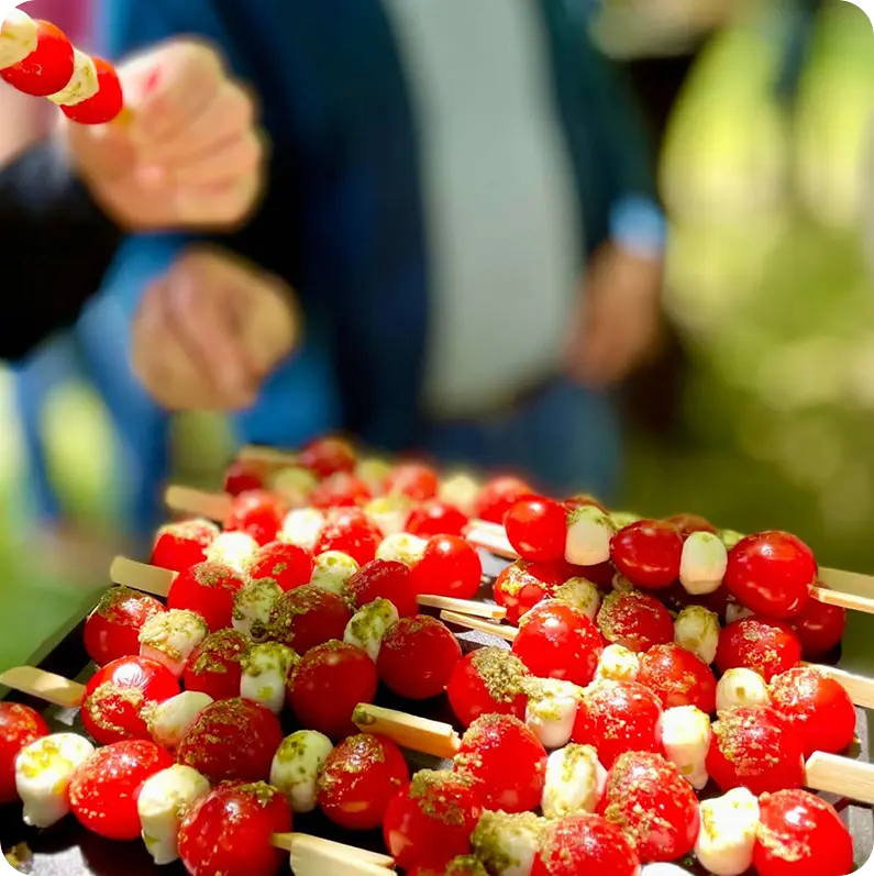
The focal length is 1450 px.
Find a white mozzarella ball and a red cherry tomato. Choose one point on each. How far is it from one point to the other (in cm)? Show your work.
White mozzarella ball: pixel (167, 808), depth ≈ 34.4 cm
Red cherry tomato: pixel (652, 807), depth ≈ 33.8 cm
Offset across the image ≈ 11.4 cm
Depth offset = 34.4 − 33.8 = 0.6 cm
Total distance = √(offset across the image² + depth offset²) = √(11.4² + 0.6²) = 11.4 cm
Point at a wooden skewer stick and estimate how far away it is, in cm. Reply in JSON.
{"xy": [408, 730], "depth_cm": 36.5}
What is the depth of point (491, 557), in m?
0.456
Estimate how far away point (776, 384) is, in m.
0.460
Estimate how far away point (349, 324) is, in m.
0.507
